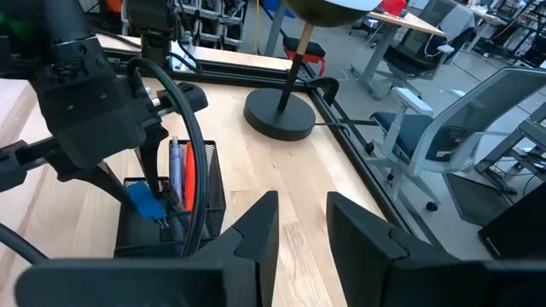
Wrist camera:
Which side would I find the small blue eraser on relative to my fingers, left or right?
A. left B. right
A. left
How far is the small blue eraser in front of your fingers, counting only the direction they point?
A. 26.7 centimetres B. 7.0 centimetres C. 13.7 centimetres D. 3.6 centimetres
C. 13.7 centimetres
